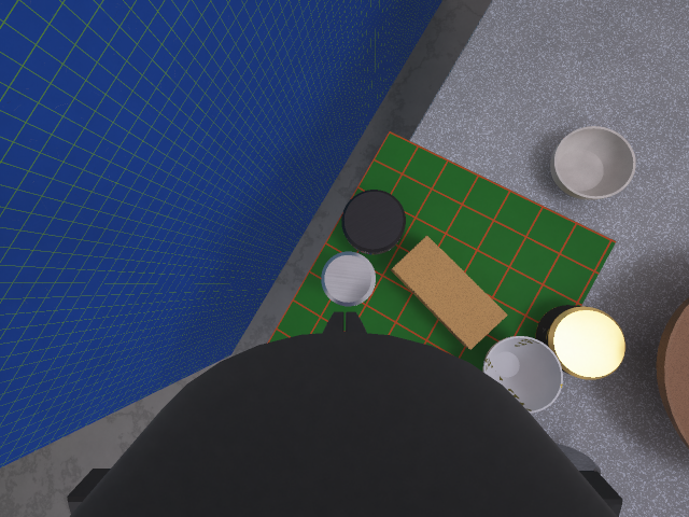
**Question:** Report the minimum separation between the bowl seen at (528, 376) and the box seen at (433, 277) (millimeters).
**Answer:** 13 mm

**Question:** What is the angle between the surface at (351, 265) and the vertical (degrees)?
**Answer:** 90 deg

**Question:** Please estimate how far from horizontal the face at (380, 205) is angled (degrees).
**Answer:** 0 deg

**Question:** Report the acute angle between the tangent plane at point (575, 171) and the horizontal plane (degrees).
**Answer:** 0 deg

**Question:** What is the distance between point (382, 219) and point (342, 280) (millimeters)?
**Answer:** 135 mm

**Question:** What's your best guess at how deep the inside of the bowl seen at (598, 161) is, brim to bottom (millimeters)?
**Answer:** 25 mm

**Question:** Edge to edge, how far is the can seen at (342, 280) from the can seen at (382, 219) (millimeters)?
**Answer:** 14 mm

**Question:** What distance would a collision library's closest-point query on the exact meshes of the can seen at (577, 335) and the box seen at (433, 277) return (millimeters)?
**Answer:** 51 mm

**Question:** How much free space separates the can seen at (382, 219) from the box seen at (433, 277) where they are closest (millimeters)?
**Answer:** 20 mm

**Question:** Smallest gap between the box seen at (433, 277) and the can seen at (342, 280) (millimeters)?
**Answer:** 23 mm

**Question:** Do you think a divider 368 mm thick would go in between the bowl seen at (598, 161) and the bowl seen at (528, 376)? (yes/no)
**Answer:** No

